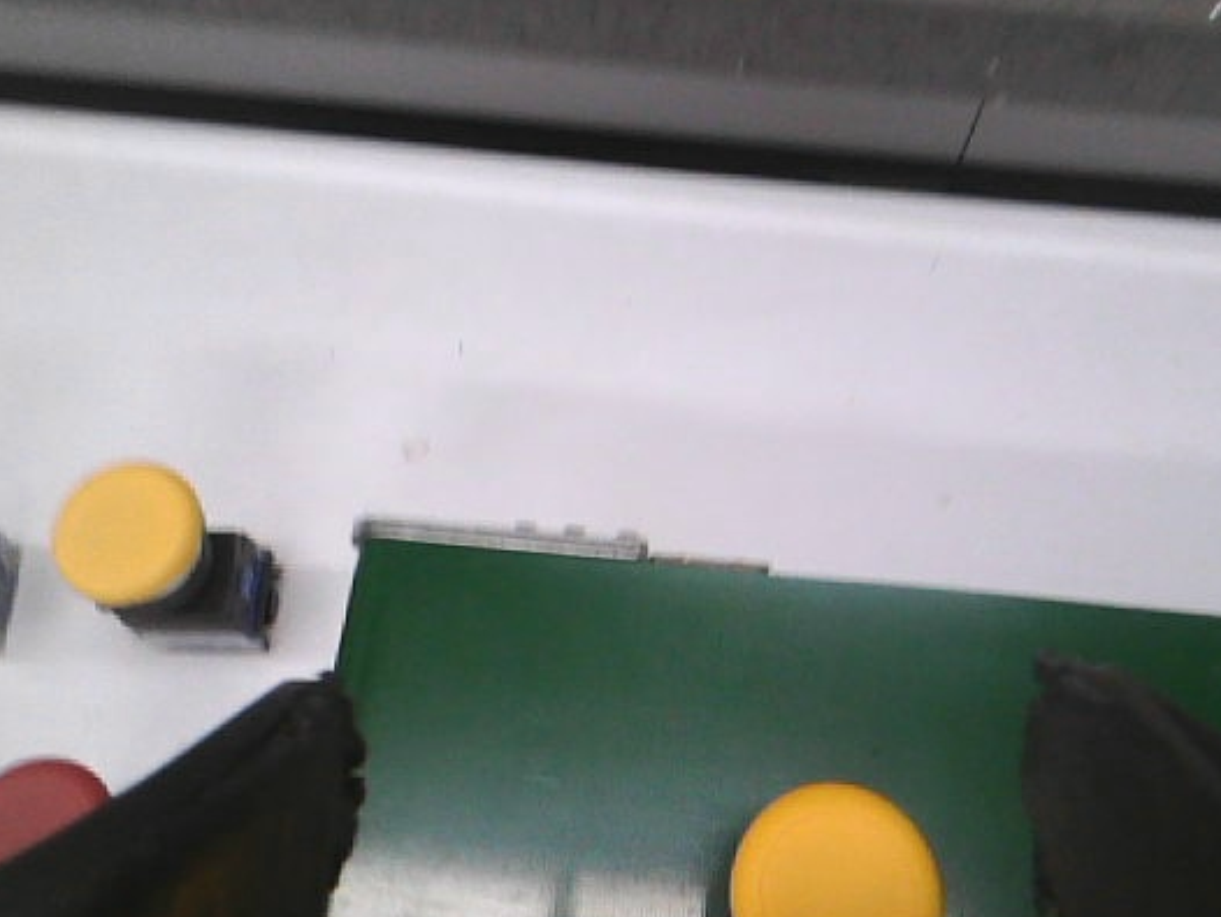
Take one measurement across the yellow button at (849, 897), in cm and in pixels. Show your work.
True span ≈ 3.7 cm
Edge pixels: (732, 897), (943, 897)
Apparent span = 943 - 732 = 211 px
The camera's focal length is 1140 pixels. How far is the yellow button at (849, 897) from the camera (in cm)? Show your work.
Depth = focal length × true span / apparent span = 1140 × 3.7 / 211 = 20.0 cm
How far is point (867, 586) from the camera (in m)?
0.298
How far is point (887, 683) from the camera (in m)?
0.289
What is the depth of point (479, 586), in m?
0.296
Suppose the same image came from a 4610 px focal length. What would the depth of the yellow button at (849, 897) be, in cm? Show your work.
Depth = focal length × true span / apparent span = 4610 × 3.7 / 211 = 80.8 cm
